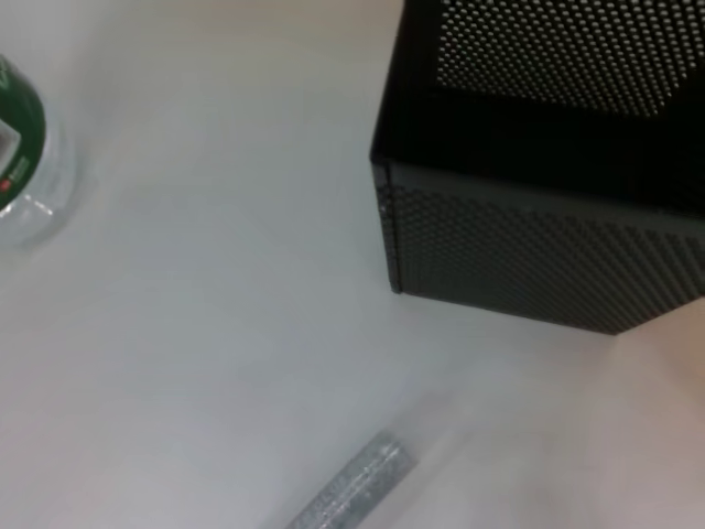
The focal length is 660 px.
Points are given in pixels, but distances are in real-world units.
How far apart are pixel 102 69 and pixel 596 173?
0.174m

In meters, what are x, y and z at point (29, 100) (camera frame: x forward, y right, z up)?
(0.196, -0.096, 0.048)

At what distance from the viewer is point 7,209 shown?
19.8cm

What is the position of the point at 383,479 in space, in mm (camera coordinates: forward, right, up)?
(190, 7, -61)

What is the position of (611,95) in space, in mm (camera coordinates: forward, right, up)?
(206, 77, 52)

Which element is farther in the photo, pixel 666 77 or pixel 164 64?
pixel 164 64

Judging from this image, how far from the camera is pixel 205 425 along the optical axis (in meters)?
0.206

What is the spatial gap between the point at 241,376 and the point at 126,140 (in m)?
0.092

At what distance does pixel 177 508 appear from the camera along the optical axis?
20.1cm

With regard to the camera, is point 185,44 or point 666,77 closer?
point 666,77

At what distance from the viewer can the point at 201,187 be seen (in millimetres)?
226

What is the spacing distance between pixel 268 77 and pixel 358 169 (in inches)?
1.87

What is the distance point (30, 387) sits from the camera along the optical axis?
8.39 inches

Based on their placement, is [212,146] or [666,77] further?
[212,146]

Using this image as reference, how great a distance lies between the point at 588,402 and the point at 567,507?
0.100 feet

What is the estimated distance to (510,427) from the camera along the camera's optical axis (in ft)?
0.654

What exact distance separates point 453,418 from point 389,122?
0.384 feet

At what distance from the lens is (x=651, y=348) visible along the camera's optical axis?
20.2 centimetres

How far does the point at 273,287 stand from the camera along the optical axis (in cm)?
21.6

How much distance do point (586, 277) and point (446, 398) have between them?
71mm

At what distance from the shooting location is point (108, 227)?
22.5cm
